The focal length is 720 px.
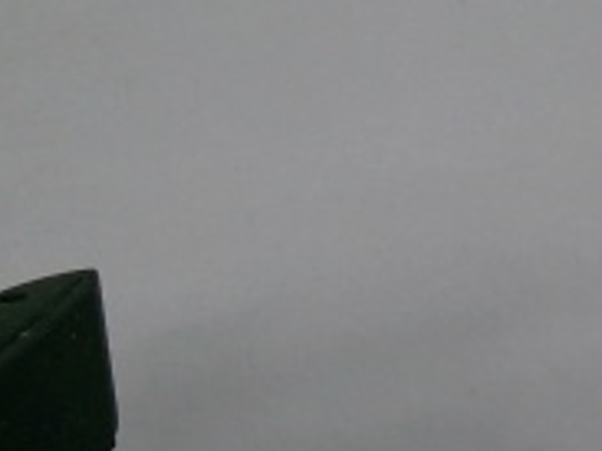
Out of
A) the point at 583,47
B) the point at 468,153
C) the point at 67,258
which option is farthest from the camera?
the point at 583,47

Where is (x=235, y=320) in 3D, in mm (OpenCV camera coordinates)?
(-13, 20, 147)

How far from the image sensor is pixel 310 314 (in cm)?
14.8

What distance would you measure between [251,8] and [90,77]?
1.95 inches

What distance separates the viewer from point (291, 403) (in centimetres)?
13.6

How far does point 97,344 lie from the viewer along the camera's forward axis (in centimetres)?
8.9

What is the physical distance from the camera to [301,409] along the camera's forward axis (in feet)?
0.44

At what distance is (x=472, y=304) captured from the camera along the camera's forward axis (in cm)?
15.0

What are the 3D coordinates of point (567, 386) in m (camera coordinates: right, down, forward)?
(0.054, 0.033, 0.138)

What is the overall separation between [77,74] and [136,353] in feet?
0.27

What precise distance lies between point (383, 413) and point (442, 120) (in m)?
0.08

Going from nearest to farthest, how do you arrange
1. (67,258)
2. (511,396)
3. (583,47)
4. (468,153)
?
(511,396) → (67,258) → (468,153) → (583,47)

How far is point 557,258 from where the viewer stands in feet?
0.52

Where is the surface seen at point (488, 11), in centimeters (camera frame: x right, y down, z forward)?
(5.7, -6.4, 21.4)

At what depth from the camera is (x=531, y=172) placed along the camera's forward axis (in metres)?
0.17

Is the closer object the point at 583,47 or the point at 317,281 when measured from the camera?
the point at 317,281

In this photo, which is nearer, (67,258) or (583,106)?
(67,258)

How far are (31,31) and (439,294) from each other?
12.7cm

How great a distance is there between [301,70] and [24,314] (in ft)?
0.42

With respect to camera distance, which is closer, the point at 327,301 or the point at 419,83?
the point at 327,301

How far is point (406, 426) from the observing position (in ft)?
0.44

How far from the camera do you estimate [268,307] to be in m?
0.15

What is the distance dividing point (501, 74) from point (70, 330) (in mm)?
149
